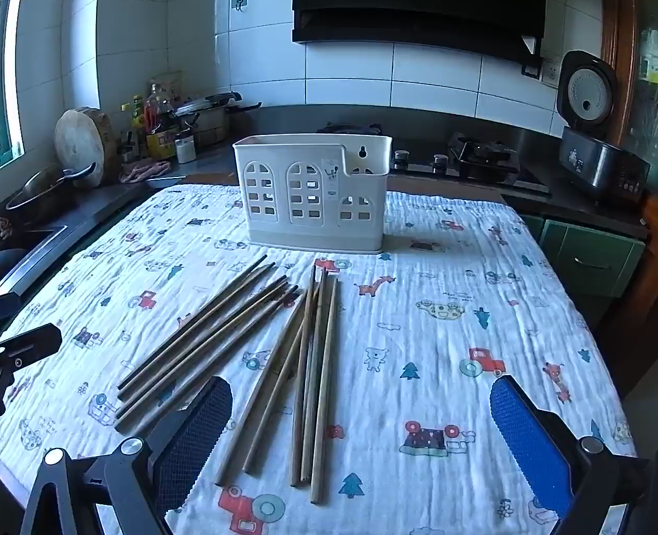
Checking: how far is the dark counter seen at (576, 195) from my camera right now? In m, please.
0.731 meters
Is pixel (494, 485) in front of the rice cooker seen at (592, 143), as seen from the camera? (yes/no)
Yes
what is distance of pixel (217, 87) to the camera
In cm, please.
116.1 centimeters
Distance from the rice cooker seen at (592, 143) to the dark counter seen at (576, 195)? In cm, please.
17.6 centimeters
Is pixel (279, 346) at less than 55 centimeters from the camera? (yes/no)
Yes
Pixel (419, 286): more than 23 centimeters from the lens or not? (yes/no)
Yes
